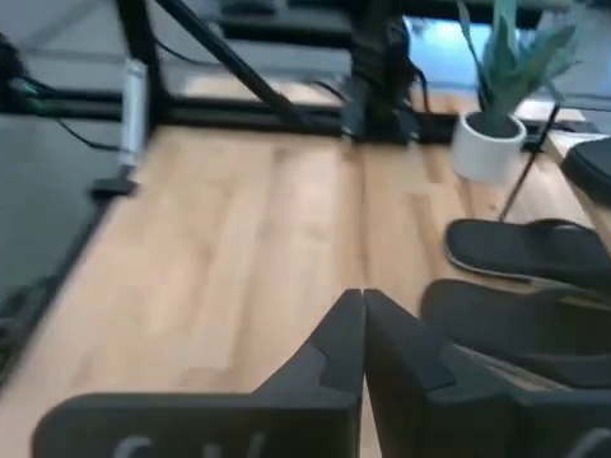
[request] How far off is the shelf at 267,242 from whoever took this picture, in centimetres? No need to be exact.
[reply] 51
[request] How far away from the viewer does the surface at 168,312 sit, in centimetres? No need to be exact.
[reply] 44
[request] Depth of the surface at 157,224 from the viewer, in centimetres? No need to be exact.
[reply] 53
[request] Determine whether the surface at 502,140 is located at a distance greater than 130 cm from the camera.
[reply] no
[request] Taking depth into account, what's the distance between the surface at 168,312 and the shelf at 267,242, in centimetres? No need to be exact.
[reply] 14
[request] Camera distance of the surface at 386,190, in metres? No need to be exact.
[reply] 0.59
